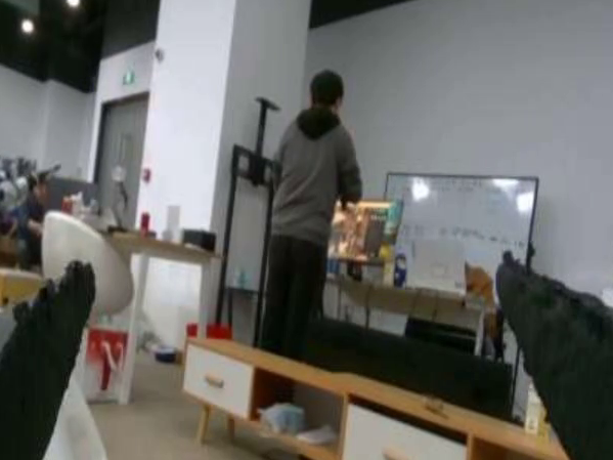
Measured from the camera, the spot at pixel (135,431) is 2301 millimeters away.
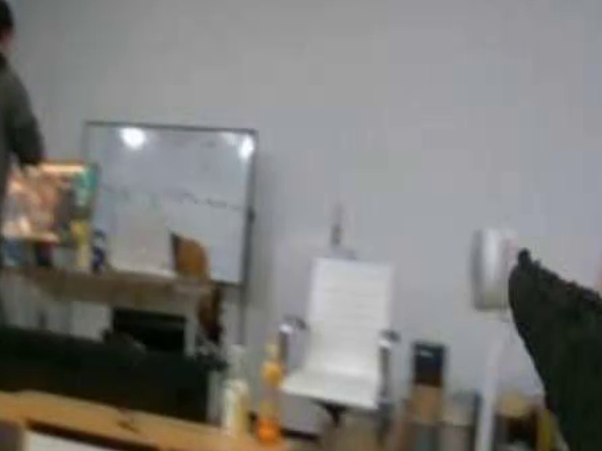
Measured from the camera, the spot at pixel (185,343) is 3336 millimeters away.
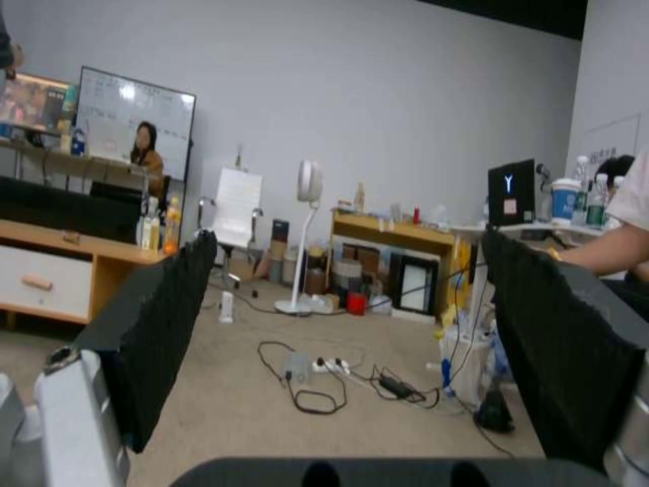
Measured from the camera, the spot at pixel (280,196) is 4366 millimeters away.
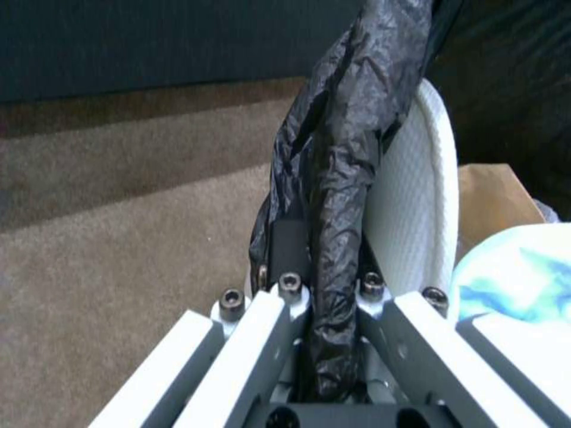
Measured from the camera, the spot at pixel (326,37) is 415 millimeters away.
